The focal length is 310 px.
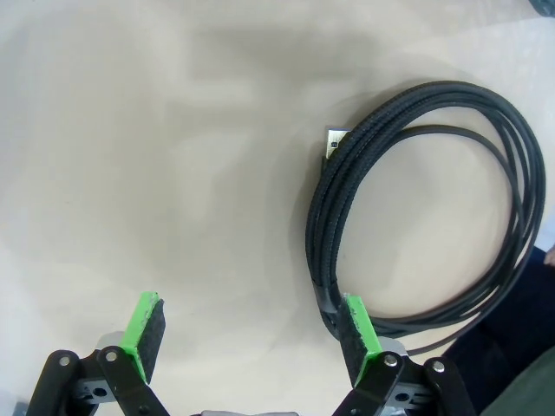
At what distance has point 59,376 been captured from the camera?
0.069 meters

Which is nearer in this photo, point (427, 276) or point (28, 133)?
point (28, 133)

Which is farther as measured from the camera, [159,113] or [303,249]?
[303,249]

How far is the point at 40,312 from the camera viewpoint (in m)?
0.148

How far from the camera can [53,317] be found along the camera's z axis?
15.1cm

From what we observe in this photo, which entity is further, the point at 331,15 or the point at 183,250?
the point at 183,250

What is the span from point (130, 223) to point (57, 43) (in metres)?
0.091

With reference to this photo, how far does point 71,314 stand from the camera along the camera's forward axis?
6.00 inches

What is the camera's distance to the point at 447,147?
5.84 inches

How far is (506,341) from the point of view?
0.380m

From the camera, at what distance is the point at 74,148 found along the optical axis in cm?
11.8

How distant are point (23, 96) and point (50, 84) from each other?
0.055ft

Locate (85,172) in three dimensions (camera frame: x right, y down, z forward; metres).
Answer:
(-0.086, -0.019, 0.123)

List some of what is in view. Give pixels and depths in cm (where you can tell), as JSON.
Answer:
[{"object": "coiled cable", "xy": [416, 216]}, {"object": "counter", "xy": [174, 155], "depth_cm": 12.8}]

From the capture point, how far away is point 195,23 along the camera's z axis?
10.7 centimetres

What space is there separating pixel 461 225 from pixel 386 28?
124 millimetres

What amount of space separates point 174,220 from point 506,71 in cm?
20.0

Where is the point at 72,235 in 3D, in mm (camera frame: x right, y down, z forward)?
(-102, 10, 134)
